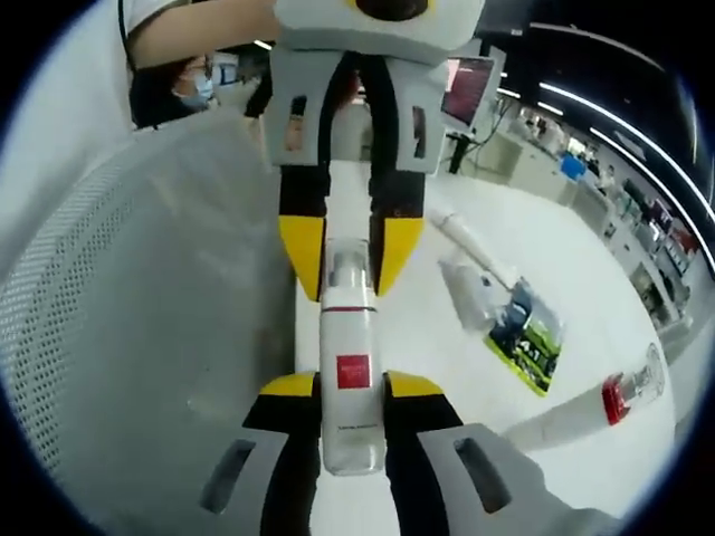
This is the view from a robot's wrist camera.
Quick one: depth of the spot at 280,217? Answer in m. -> Approximately 0.101 m.
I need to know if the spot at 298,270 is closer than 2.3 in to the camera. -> no
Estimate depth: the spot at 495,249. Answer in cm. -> Maybe 37.4 cm.
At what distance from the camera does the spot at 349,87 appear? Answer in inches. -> Close to 4.1 in.
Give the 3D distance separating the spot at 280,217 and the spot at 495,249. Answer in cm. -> ~39.8 cm
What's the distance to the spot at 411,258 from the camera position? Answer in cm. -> Roughly 32.4 cm.
